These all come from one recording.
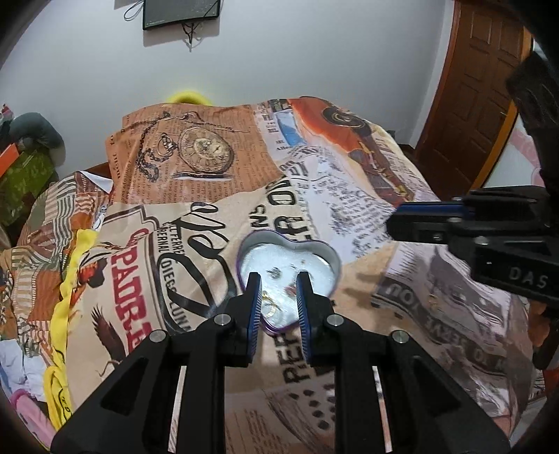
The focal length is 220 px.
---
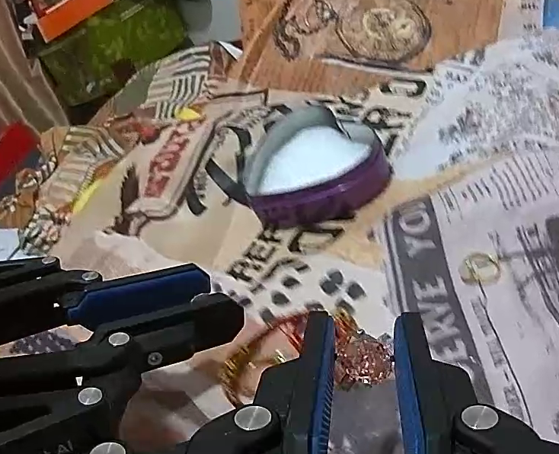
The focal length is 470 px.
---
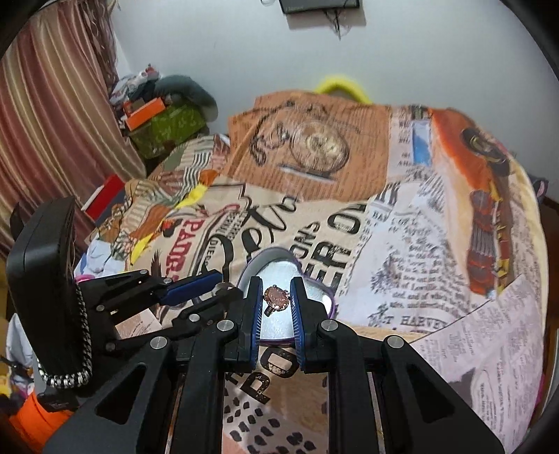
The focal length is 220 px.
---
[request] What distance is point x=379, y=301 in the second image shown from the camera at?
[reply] 0.218 m
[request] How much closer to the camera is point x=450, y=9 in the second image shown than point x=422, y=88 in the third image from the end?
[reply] 0.750 m
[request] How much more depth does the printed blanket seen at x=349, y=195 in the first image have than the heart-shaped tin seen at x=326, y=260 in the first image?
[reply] 0.098 m
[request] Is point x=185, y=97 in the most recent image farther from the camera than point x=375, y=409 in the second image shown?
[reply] Yes
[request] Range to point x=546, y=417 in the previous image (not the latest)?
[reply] 0.145 m
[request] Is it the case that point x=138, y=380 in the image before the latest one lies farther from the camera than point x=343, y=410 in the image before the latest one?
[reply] No
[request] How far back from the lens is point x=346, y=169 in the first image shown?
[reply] 0.386 m
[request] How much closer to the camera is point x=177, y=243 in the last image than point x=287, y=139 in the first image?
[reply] 0.257 m
